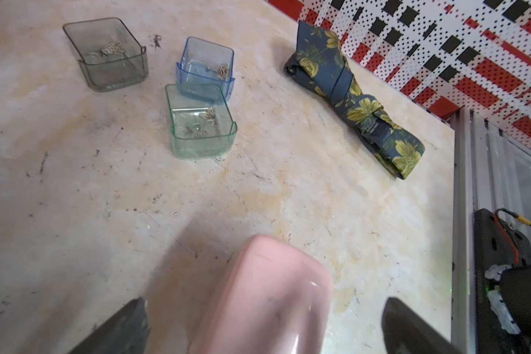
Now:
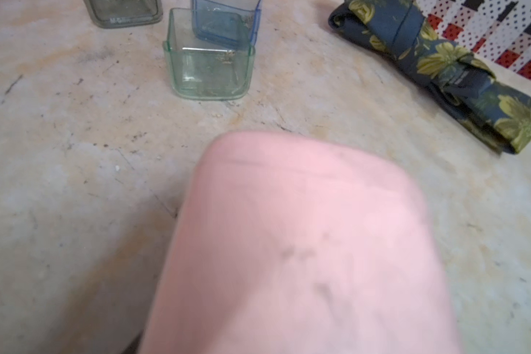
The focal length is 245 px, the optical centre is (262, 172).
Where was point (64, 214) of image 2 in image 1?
[122, 268]
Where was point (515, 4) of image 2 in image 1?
[418, 46]
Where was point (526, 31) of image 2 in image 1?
[425, 66]
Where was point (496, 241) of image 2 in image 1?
[386, 241]
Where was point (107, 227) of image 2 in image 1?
[153, 272]
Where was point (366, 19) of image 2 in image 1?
[312, 75]
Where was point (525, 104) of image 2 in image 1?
[411, 144]
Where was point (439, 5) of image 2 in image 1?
[368, 37]
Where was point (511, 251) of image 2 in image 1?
[394, 246]
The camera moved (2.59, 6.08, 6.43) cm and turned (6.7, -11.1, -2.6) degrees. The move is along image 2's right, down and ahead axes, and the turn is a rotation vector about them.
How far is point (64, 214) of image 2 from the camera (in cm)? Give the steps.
Same point in image 1: (122, 268)
Lens distortion: small, but non-square pixels can throw off triangulation
Estimated depth: about 11.5 cm
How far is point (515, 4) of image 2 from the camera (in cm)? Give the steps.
Same point in image 1: (418, 46)
Lens distortion: small, but non-square pixels can throw off triangulation
Estimated depth: about 31.0 cm
